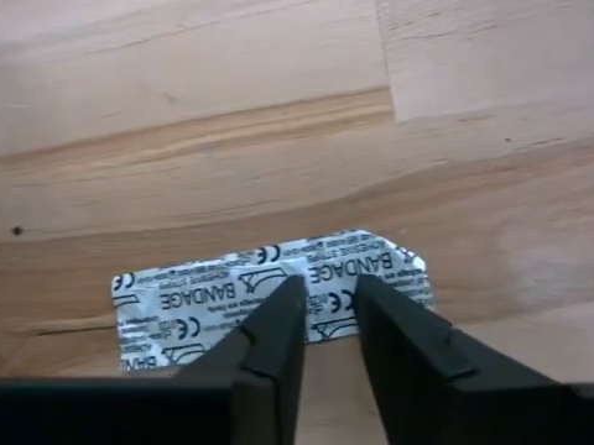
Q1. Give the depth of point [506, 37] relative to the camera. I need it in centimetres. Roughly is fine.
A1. Close to 9 centimetres.

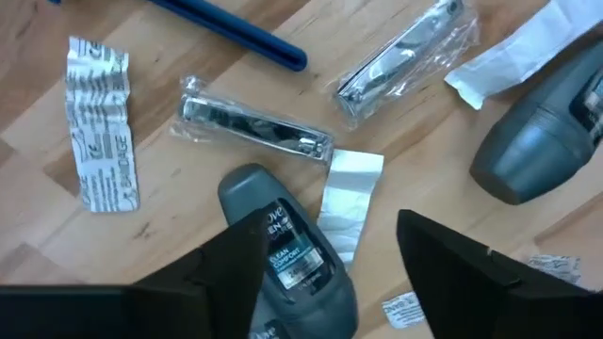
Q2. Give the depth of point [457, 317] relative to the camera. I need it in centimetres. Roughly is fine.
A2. Close to 7 centimetres.

